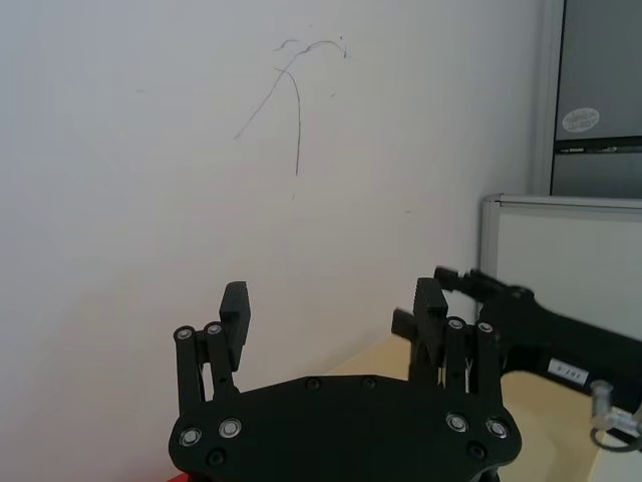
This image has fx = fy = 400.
1. Please report the distance between the lens and point (371, 254). Measure in m. Number only.
0.501
2. Please report the distance between the lens and point (260, 398). Measure in m. Number only.
0.111
3. Please report the distance between the lens and point (19, 20). Measure in m. Number only.
0.227
4. Please report the distance between the lens and point (81, 235). Measure in m. Number only.
0.273
5. Please report the distance between the lens and point (300, 163). Measure in m. Number only.
0.386
6. Please report the distance between the lens and point (557, 275). Measure in m. Number only.
0.689
